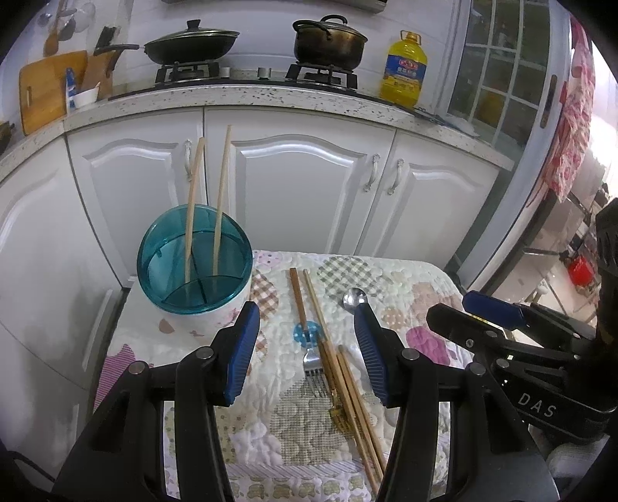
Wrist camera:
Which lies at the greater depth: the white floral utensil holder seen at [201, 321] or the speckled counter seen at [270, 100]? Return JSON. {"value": "speckled counter"}
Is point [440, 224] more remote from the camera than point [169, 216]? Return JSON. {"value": true}
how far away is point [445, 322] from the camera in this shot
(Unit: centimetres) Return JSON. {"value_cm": 12.3}
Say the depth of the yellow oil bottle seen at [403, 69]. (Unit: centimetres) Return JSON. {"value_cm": 67.1}
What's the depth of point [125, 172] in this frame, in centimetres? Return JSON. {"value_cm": 46.8}
